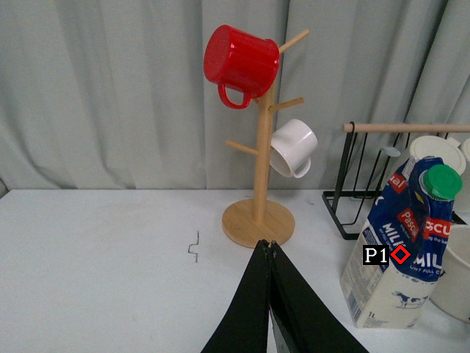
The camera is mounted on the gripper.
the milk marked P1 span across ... 9.3 cm
